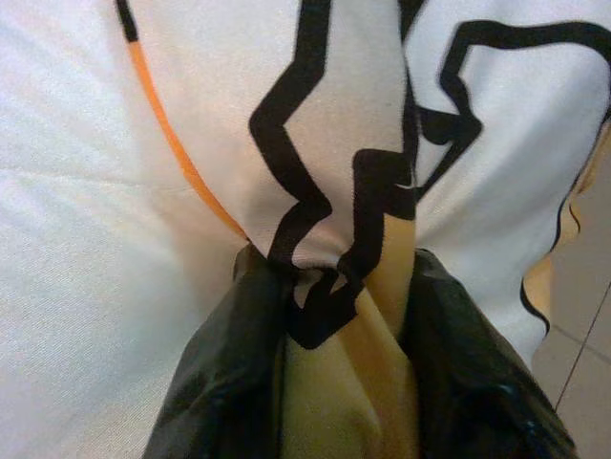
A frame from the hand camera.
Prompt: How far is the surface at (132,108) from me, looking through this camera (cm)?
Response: About 8.4 cm.

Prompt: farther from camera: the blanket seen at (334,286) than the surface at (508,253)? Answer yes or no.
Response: no

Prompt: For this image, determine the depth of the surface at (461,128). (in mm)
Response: Close to 91 mm.

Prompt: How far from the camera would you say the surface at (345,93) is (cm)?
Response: 6.5 cm from the camera.

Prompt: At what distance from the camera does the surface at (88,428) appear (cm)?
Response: Depth: 8.7 cm.

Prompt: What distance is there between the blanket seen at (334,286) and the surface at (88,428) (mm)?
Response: Somewhere around 65 mm.

